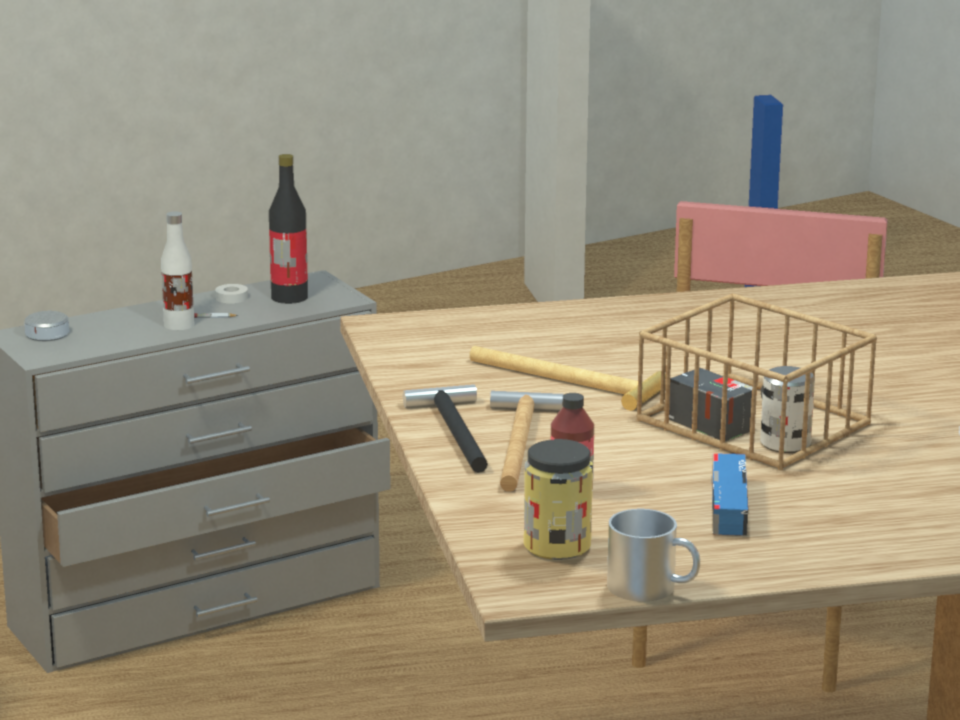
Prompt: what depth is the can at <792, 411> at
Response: Roughly 3.37 meters.

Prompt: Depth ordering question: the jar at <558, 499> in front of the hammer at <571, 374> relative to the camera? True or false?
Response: True.

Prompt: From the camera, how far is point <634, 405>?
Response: Roughly 3.54 meters.

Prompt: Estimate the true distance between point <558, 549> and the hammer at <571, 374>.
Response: Roughly 0.61 meters.

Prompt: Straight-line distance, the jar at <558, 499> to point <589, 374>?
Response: Roughly 0.61 meters.

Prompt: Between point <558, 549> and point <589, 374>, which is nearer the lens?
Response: Point <558, 549>.

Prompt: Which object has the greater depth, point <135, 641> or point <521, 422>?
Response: Point <135, 641>.

